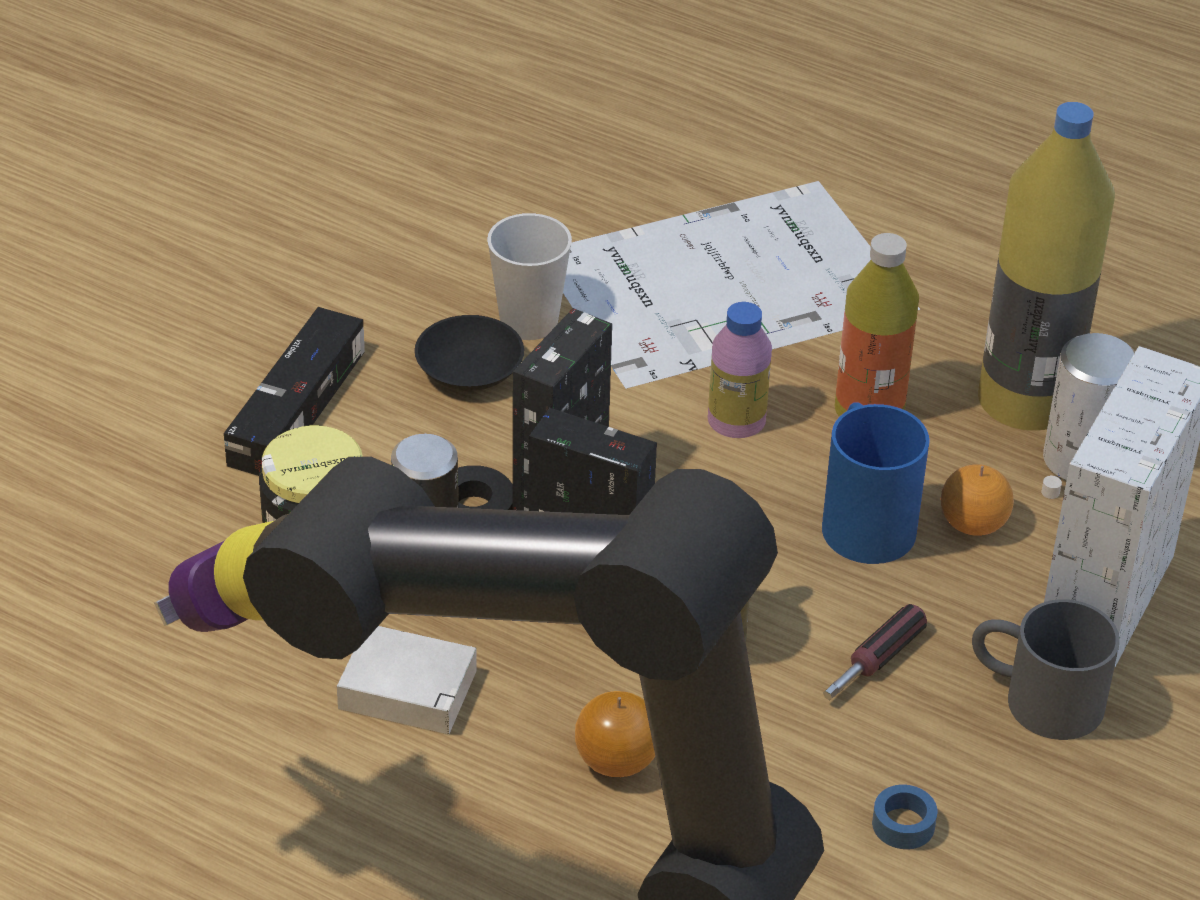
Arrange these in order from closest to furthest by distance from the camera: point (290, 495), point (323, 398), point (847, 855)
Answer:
1. point (847, 855)
2. point (290, 495)
3. point (323, 398)

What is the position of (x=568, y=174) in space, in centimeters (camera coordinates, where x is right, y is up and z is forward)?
(-3.1, 26.8, 272.5)

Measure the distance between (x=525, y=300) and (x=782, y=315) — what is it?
0.805 feet

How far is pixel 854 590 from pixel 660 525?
0.62 metres

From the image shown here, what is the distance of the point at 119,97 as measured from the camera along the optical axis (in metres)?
2.80

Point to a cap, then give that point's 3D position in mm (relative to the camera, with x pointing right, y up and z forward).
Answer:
[1051, 487], at (386, -32, 2394)

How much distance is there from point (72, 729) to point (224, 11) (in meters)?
1.00

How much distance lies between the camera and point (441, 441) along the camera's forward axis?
224.0cm

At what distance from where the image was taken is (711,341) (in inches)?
100.20

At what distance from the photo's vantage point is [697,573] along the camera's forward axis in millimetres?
1703

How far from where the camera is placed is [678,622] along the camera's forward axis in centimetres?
170.3

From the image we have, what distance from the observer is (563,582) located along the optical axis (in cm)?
174.2

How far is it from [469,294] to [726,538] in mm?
905

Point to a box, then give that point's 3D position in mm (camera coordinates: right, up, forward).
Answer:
[408, 679], at (-150, -180, 2193)

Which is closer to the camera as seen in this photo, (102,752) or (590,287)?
(102,752)

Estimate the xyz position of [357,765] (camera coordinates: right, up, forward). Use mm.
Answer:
(-187, -244, 2164)

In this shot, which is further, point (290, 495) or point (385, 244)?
point (385, 244)

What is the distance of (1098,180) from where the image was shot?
90.98 inches

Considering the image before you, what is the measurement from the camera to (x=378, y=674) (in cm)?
219.7
